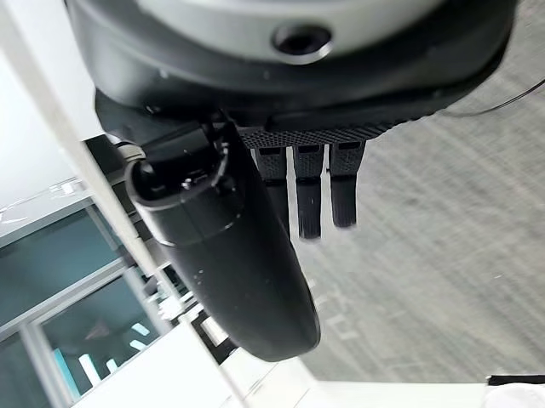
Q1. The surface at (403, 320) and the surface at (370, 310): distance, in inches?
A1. 7.5 inches

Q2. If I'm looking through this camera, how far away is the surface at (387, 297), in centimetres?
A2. Its depth is about 119.1 centimetres.

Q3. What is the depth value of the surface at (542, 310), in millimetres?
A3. Depth: 705 millimetres.

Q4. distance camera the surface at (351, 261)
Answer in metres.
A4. Somewhere near 1.263 metres.

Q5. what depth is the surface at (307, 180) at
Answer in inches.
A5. Close to 5.8 inches.

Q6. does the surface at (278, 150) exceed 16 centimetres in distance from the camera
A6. No.

